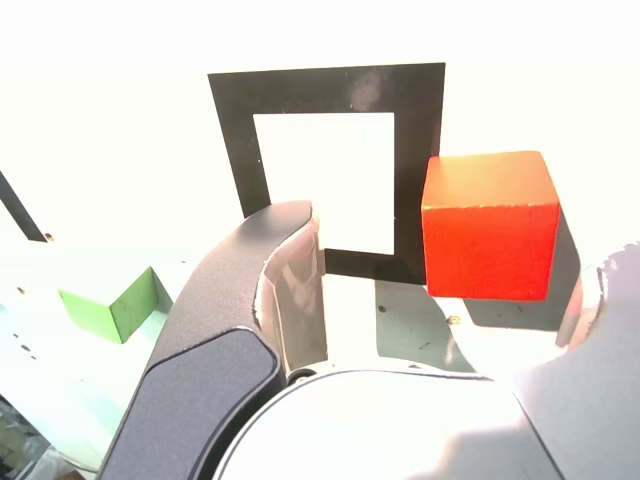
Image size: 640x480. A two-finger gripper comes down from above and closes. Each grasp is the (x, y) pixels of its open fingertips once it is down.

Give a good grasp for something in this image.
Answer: [[402, 212], [577, 208]]

